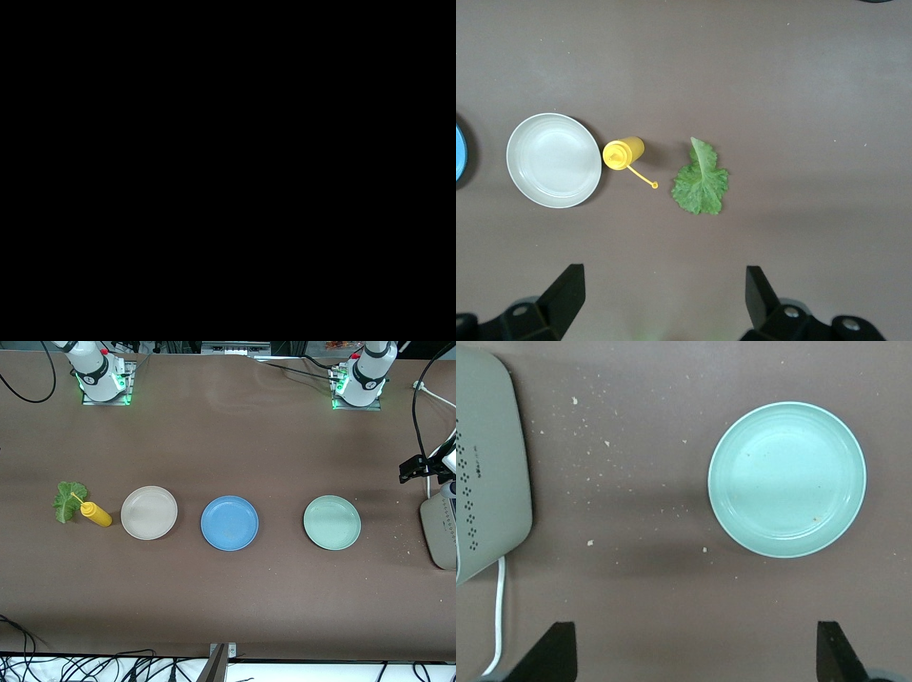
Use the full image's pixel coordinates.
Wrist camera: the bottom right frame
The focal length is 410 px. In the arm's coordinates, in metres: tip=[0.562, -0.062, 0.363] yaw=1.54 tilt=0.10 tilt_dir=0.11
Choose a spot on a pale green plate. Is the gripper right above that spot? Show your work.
Pale green plate: pixel (786, 479)
Spot straight below the gripper: (711, 474)
Error right in the image ≈ 0.095 m
Error up in the image ≈ -0.012 m
Image right, in the arm's axes = (cos(yaw), sin(yaw)) = (cos(1.54), sin(1.54)) = (0.031, 1.000)
Image up, in the arm's axes = (-sin(yaw), cos(yaw)) = (-1.000, 0.031)
Move = error right * image right + error up * image up = 0.095 * (0.031, 1.000) + (-0.012) * (-1.000, 0.031) = (0.015, 0.095) m
Goal = tip + move = (0.562, -0.062) + (0.015, 0.095) = (0.577, 0.033) m
Distance to move = sqrt(0.015^2 + 0.095^2) = 0.096 m
Lined up (within 0.02 m)? 0.096 >= 0.02, so no
